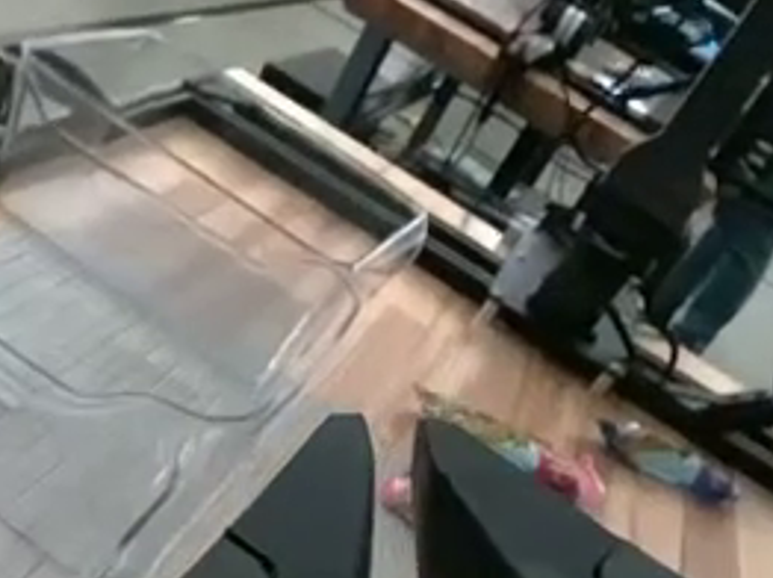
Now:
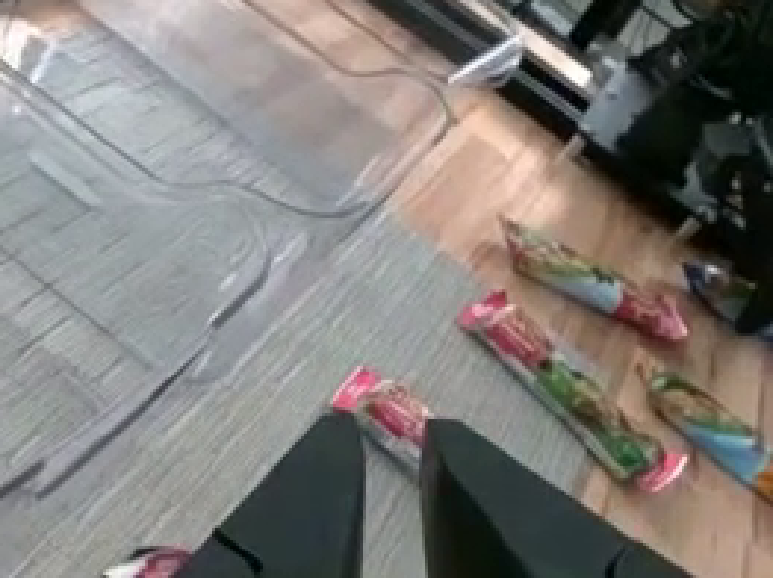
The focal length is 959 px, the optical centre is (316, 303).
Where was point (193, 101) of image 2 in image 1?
[113, 292]
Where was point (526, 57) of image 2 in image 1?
[435, 229]
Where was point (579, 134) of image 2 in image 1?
[491, 298]
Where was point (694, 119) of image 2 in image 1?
[598, 278]
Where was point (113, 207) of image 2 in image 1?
[32, 406]
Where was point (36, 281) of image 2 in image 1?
out of view
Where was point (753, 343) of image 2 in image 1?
[672, 495]
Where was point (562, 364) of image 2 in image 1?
hidden
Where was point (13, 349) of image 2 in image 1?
out of view
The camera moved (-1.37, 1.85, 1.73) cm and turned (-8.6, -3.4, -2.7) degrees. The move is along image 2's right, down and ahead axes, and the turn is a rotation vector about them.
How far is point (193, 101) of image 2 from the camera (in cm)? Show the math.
Match in image 1: (113, 292)
Lens distortion: small
Corrected for the turn = (113, 292) rotated by (8.6, 3.4, 2.7) degrees = (174, 139)
Shift in y = 139 − 101 = 38 px
Pixels from centre = 139 − 303 = -164 px
Depth = (focal length × move down − pixels from centre × move ahead) ÷ shift = (959 × 1.85 − (-164) × 1.73) ÷ 38 = (1774.15 − (-283.72)) ÷ 38 = 2057.87 ÷ 38 = 54.2 cm
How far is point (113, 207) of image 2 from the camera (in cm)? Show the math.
Match in image 1: (32, 406)
Lens distortion: small
Corrected for the turn = (32, 406) rotated by (8.6, 3.4, 2.7) degrees = (93, 249)
Shift in y = 249 − 207 = 42 px
Pixels from centre = 249 − 303 = -54 px
Depth = (focal length × move down − pixels from centre × move ahead) ÷ shift = (959 × 1.85 − (-54) × 1.73) ÷ 42 = (1774.15 − (-93.42)) ÷ 42 = 1867.57 ÷ 42 = 44.5 cm
